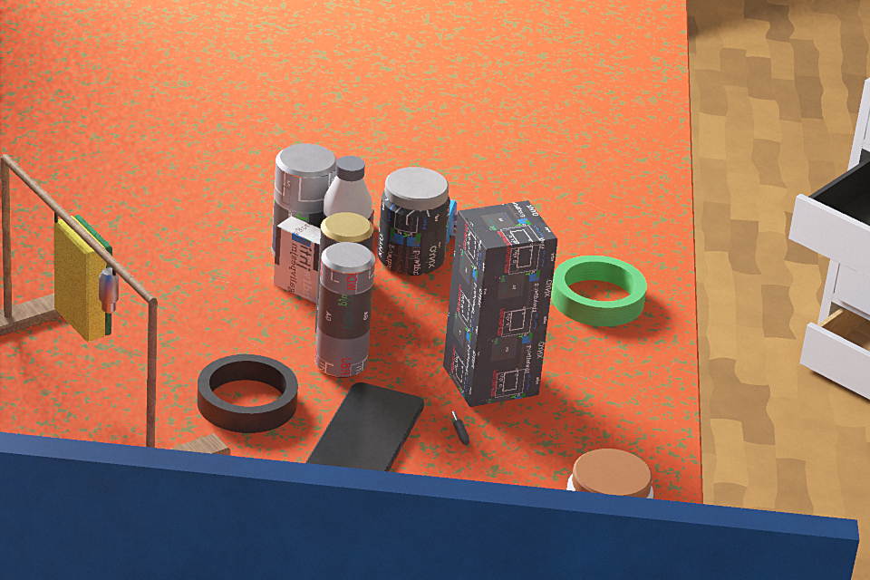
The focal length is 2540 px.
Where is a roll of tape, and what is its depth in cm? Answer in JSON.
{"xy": [246, 414], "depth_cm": 245.4}
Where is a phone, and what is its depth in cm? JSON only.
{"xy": [368, 429], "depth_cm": 247.3}
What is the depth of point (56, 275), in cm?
244.5
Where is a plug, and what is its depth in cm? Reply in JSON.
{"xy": [460, 430], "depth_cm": 248.2}
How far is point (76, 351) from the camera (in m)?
2.557
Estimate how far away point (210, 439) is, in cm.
243.4
